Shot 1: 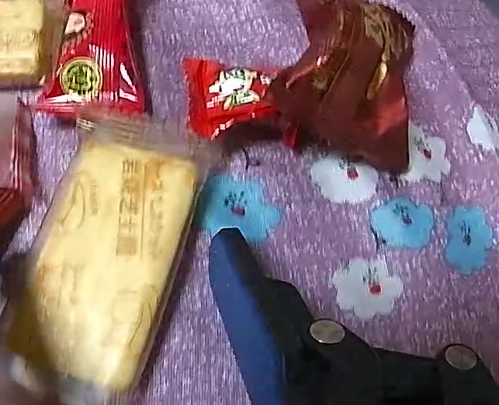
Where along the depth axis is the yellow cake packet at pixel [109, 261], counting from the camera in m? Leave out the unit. 0.117
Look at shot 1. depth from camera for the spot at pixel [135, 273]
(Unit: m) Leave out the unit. 0.118
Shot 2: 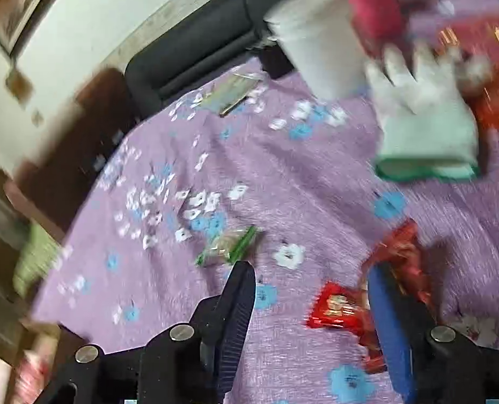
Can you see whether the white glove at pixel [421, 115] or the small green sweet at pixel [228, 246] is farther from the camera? small green sweet
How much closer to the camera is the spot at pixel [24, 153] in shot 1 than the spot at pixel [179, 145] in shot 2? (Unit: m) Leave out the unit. 0.381
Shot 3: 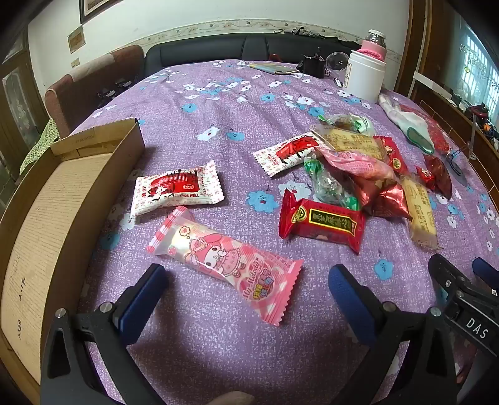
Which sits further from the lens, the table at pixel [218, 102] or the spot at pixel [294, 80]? spot at pixel [294, 80]
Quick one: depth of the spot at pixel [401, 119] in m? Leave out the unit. 0.235
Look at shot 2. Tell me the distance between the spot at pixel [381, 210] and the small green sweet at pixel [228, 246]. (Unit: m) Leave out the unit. 0.122
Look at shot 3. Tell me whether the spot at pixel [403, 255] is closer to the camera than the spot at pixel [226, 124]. Yes
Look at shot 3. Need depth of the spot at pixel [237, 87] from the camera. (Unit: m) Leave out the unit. 0.294
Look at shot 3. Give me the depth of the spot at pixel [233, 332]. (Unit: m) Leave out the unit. 0.091
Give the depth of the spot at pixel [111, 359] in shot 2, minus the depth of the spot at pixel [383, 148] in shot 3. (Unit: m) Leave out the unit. -0.106
